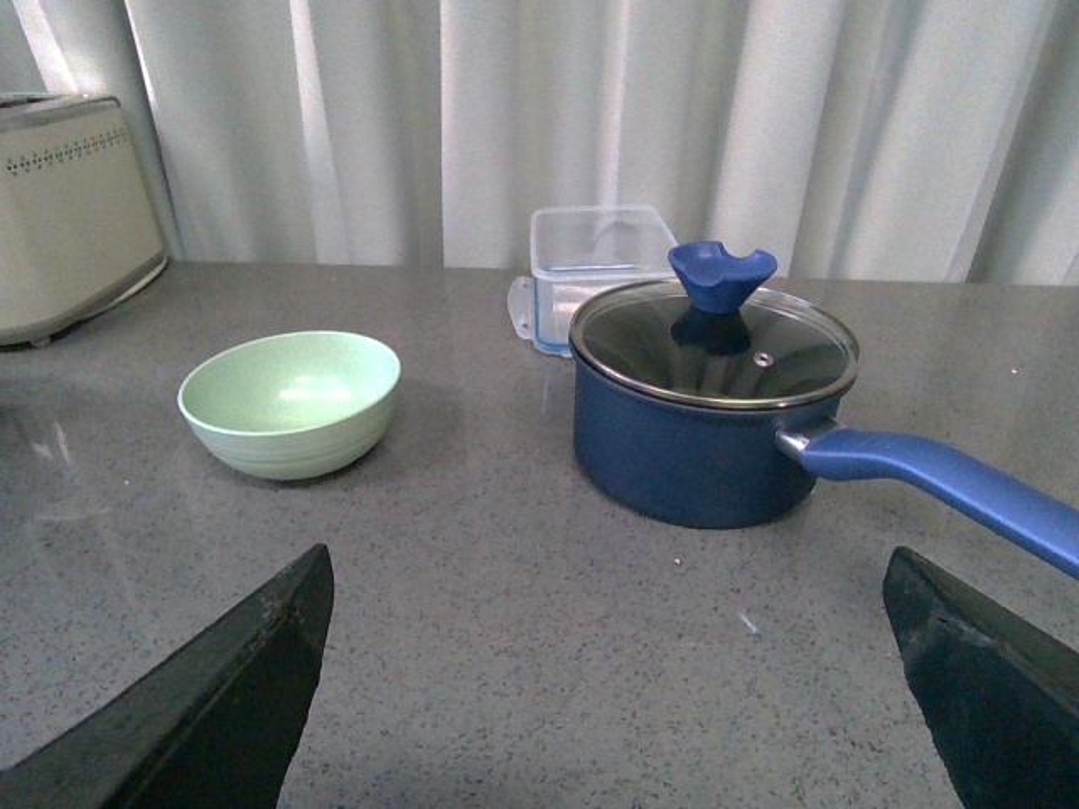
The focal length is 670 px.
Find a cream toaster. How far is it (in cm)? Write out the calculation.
Pixel: (80, 235)
Edge pixels: (83, 96), (83, 317)
Size in the image = 317 - 96 = 221 px
Physical size ≈ 21.1 cm
Distance = focal length * physical size / size in the image = 670 * 21.1 / 221 = 64.0 cm
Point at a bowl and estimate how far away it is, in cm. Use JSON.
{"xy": [287, 405], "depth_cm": 48.2}
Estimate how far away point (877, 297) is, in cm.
70.4
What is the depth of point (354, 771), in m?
0.266
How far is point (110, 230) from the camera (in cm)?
66.2
